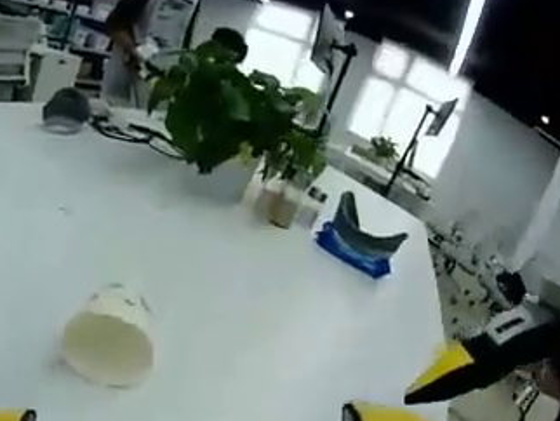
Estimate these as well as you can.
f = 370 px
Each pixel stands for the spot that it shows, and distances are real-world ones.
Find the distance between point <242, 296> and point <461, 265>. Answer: around 433.5 cm
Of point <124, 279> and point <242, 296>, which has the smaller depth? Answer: point <124, 279>
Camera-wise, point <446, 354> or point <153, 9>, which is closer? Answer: point <446, 354>
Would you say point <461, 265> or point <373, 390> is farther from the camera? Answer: point <461, 265>
